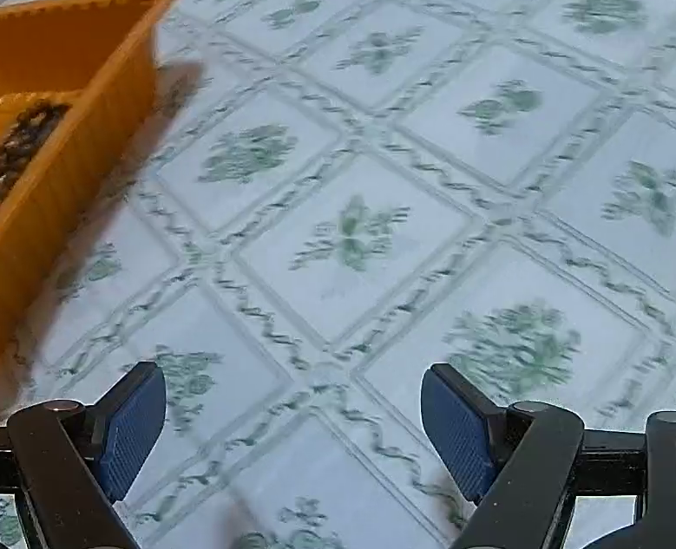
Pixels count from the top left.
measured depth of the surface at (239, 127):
34 cm
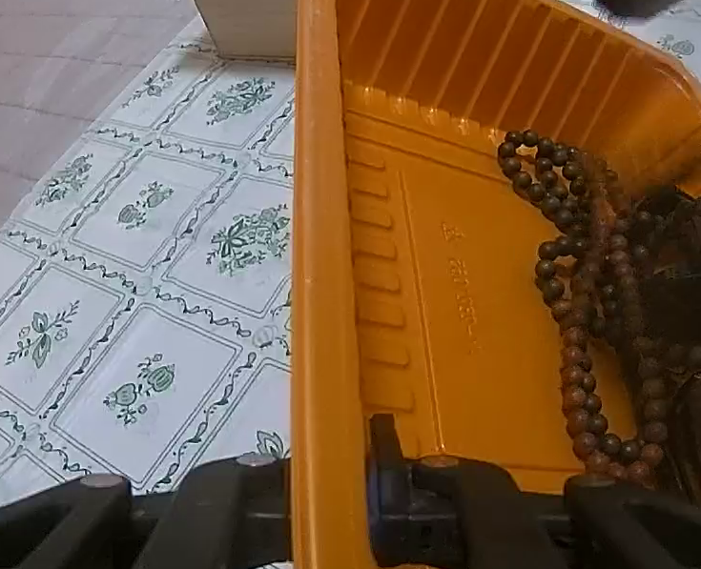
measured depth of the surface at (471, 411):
22 cm
